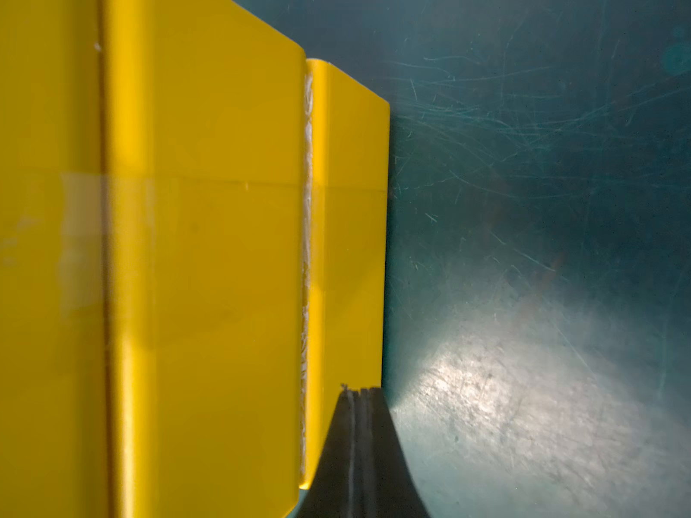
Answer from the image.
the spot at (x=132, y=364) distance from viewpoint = 83mm
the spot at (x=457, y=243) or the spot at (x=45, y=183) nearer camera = the spot at (x=45, y=183)
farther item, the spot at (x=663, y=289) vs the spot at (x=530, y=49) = the spot at (x=530, y=49)
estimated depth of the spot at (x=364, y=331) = 168mm
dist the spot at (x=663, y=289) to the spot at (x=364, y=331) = 133mm
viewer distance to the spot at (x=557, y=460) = 148mm
